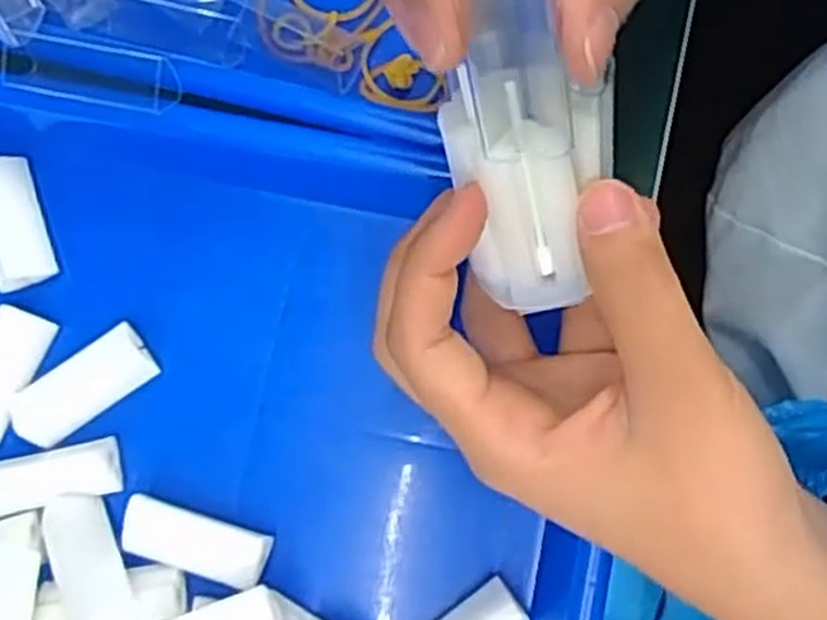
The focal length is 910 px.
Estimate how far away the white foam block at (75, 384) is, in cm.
30.8
